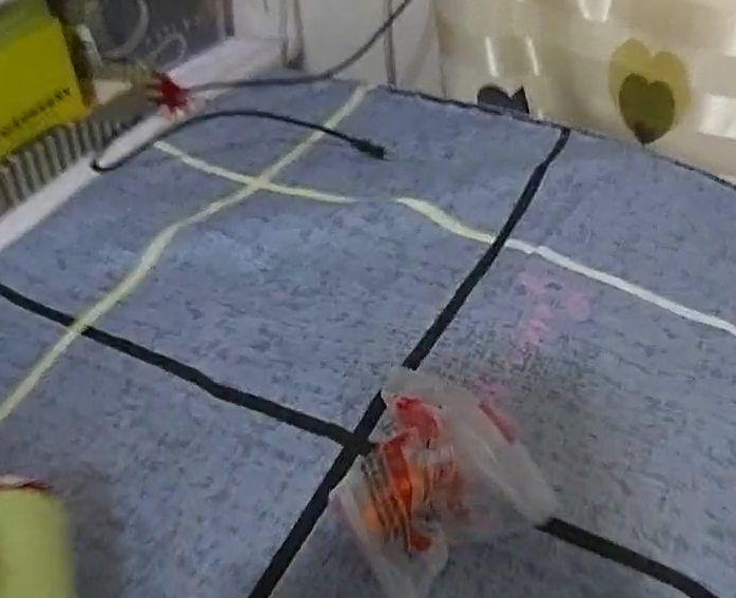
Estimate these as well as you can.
depth of the packet at (426, 482)
Answer in mm. -> ~211 mm
Quick one: the point at (189, 31) nearer the lens than the point at (647, 53)? Write 1 for yes and 0 for no. -> 0
delta depth the point at (434, 180) vs the point at (149, 358) (mm)? -> ~104 mm
Distance between the packet at (426, 482) and the point at (545, 471) please
Answer in mm. -> ~57 mm
Work out which of the point at (466, 161) and the point at (128, 15) is closer to the camera. -> The point at (466, 161)
Judge whether the point at (545, 471) lies more than 390 mm away from the camera. Write 1 for yes and 0 for no. -> 0
How distant is the point at (647, 53) from the point at (189, 31) (mm)? -> ~429 mm
